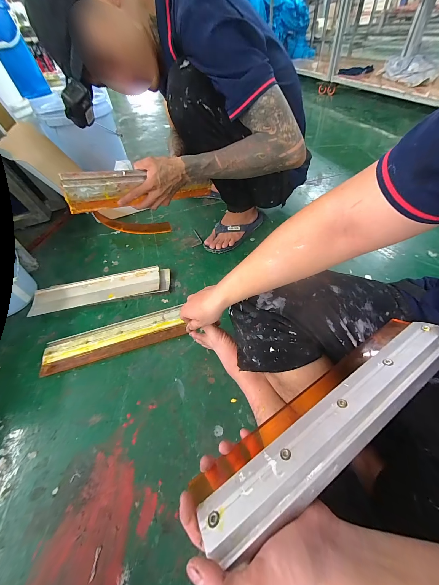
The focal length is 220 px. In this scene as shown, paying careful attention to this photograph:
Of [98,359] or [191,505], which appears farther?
[98,359]

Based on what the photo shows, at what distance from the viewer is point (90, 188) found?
491mm

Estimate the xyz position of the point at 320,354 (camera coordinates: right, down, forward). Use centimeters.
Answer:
(17.4, 10.5, 37.1)

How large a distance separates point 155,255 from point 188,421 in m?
0.576

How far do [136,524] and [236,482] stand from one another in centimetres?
30.7

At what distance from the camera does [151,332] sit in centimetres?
61.4

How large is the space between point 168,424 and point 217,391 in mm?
124

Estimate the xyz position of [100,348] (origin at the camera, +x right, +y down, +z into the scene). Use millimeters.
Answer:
(-315, 148, 606)

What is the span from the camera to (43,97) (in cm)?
116.9

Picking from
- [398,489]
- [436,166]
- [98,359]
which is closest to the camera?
[436,166]

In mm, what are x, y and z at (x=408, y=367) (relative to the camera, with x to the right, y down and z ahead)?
(246, 96, 275)

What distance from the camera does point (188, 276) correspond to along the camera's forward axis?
747 mm

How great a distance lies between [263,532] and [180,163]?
2.098ft

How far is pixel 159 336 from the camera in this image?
608 millimetres

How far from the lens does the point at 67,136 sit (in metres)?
1.073

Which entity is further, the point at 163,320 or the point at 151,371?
the point at 163,320

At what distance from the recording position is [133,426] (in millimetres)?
497

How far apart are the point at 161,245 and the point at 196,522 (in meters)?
0.786

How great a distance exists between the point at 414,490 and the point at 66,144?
1668 mm

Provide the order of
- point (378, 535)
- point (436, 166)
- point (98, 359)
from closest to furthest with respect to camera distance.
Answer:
1. point (436, 166)
2. point (378, 535)
3. point (98, 359)

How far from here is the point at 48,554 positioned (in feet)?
1.338

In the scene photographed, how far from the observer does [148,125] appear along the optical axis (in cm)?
198.4

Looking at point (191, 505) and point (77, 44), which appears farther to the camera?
point (77, 44)
